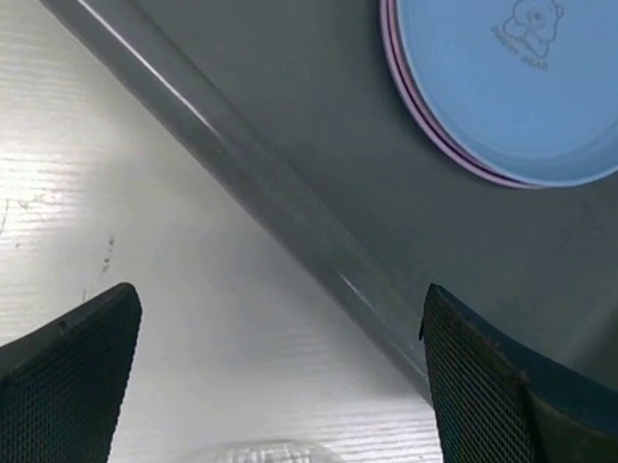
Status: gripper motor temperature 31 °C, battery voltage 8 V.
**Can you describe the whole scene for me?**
A dark grey tray or board with a smooth raised edge lies diagonally on a pale, wood-grained surface. A round blue plate sits on it at the upper right, with a pink rim showing underneath. Two dark, ridged gripper fingers reach in from the bottom corners.

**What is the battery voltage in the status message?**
The battery voltage is 8 V.

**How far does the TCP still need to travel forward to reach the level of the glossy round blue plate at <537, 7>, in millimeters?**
roughly 251 mm

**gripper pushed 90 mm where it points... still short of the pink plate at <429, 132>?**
yes

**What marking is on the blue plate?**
A teddy bear with lettering

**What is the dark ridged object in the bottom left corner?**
It is one of the gripper's fingers.

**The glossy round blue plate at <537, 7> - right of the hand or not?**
yes

